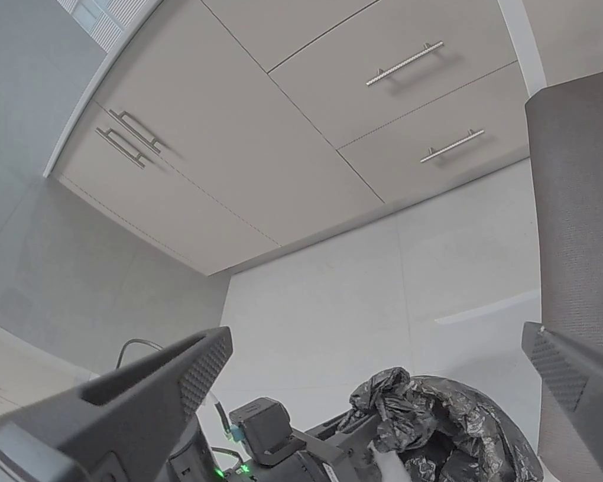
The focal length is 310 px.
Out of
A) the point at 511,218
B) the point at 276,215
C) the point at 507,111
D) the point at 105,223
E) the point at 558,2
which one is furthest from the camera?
the point at 105,223

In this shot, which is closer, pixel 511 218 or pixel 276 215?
pixel 511 218

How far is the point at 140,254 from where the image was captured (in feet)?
3.461

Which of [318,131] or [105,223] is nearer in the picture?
[318,131]

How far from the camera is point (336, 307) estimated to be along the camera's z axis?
88.5 centimetres

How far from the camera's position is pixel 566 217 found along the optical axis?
0.179 m

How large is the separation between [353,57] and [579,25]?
426 millimetres

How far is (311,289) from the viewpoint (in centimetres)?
98.4

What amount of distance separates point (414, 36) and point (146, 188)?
78.2cm

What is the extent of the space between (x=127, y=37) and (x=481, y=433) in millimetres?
813

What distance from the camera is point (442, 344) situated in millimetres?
621

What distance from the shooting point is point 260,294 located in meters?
1.149

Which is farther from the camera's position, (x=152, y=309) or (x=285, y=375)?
(x=152, y=309)

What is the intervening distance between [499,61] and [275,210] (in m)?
0.652

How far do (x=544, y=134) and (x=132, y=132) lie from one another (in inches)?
30.86

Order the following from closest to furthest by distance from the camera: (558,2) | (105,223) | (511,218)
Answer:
1. (558,2)
2. (511,218)
3. (105,223)

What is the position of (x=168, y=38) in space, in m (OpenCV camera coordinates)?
(-0.262, -0.349, 0.474)

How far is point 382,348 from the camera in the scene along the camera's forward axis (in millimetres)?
723

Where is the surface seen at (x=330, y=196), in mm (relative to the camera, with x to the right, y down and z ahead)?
(73, -112, 773)

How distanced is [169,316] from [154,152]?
0.606 m

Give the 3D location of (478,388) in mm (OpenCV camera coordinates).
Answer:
(330, 311, 526)

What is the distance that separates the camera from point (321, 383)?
794 millimetres

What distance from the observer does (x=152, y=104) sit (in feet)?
1.977
